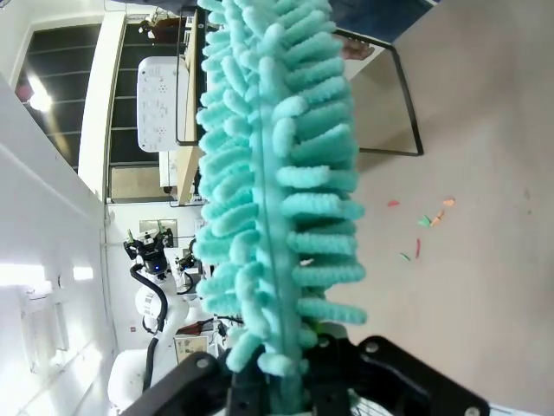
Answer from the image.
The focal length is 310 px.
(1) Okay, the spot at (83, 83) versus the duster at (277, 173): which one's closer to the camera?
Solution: The duster at (277, 173).
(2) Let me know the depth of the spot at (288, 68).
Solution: 11 cm.
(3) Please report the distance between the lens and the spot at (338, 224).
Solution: 11 cm.
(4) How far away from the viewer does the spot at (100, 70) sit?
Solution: 451 cm.
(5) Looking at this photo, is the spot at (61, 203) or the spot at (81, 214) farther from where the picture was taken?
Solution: The spot at (81, 214).
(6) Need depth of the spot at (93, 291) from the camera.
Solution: 434 cm.
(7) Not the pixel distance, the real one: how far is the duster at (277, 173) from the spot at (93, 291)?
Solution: 534 cm.
